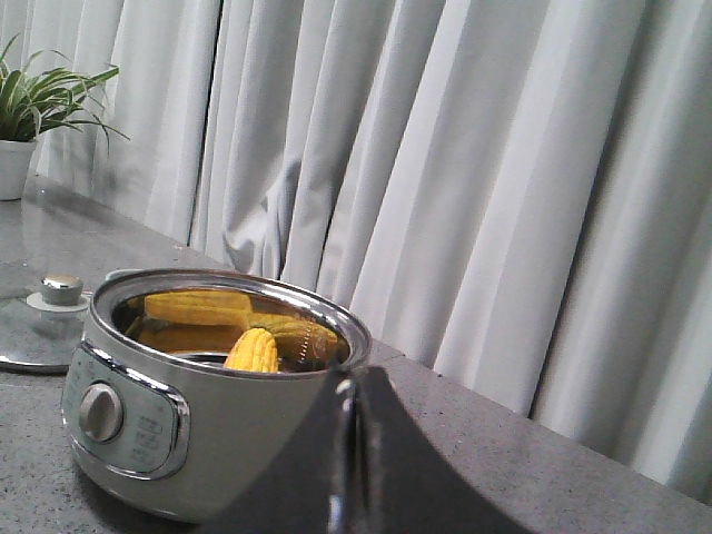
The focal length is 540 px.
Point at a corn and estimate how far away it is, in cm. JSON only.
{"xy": [253, 353], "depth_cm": 49.5}
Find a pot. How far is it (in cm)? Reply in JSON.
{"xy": [159, 417], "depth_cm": 36.1}
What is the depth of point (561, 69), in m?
0.678
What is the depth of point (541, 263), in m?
0.711
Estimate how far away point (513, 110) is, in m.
0.748
